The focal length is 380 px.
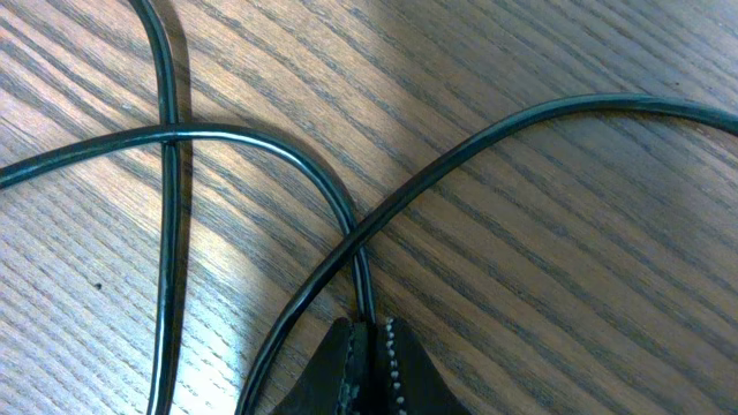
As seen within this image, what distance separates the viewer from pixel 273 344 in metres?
0.098

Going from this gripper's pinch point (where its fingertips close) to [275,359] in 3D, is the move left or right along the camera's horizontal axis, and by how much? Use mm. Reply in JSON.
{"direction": "left", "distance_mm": 25}

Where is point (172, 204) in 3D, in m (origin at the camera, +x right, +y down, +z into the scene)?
(-0.054, -0.001, 0.100)

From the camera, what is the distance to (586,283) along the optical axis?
104 millimetres

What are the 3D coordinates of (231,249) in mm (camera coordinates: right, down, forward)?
(-38, 11, 102)

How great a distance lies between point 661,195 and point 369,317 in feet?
0.297

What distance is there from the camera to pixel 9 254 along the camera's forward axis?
3.94 inches

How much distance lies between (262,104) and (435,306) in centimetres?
7.4

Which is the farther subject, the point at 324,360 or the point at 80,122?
the point at 80,122

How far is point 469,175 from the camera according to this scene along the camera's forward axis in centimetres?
10.6

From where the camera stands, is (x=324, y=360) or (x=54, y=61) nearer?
(x=324, y=360)

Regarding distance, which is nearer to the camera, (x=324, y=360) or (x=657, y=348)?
(x=324, y=360)

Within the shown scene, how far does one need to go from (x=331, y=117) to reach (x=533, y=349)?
0.085 meters

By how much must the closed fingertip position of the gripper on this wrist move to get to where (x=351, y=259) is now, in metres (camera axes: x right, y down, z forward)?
(-0.005, -0.020, 0.006)

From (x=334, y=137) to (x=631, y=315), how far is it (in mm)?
97

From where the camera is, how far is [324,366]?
0.068 meters

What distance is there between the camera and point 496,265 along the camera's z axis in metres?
0.103

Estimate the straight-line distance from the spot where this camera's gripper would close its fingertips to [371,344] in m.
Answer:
0.002

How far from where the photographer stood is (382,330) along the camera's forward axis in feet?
0.326

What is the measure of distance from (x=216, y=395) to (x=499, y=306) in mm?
80

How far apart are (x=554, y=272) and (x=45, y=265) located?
5.47 inches

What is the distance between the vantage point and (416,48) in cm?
10.9

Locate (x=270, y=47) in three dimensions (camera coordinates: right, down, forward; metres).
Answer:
(-0.029, -0.046, 0.107)

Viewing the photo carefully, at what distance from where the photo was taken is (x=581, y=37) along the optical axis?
0.111 m
